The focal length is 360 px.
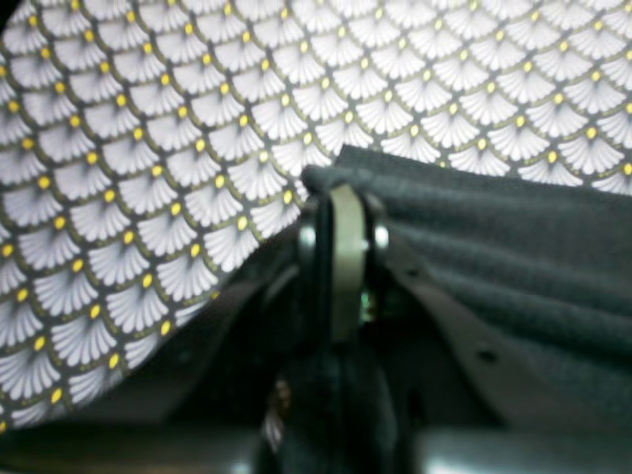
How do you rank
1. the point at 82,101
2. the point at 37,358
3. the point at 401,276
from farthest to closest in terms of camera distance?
the point at 82,101 > the point at 37,358 > the point at 401,276

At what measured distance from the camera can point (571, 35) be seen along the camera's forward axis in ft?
0.71

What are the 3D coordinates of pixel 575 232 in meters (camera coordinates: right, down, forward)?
(0.125, -0.002, 0.165)

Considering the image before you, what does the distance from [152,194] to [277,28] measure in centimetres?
13.2

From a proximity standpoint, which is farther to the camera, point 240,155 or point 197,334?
point 240,155

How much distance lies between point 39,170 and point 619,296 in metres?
0.31

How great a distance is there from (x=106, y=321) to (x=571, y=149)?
264 millimetres

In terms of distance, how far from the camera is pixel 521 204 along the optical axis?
0.17m

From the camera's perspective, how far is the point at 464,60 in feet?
0.71

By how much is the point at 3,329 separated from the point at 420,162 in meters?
0.23

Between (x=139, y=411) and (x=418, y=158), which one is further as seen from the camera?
(x=418, y=158)

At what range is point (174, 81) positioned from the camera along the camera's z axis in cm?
22.4

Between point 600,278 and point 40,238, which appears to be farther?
point 40,238

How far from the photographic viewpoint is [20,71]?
0.23 metres

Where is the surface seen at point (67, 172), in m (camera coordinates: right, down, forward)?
(-0.142, -0.037, 0.211)

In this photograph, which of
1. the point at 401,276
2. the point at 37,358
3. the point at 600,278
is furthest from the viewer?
the point at 37,358

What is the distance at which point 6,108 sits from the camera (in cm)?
22.7

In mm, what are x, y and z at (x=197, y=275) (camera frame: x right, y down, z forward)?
(-60, 20, 186)

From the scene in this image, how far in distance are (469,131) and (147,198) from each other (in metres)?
0.18

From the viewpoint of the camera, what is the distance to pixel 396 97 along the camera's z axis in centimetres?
21.1

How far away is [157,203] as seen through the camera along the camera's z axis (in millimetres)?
200

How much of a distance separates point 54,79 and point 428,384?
0.28m

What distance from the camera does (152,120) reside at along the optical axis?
217 mm
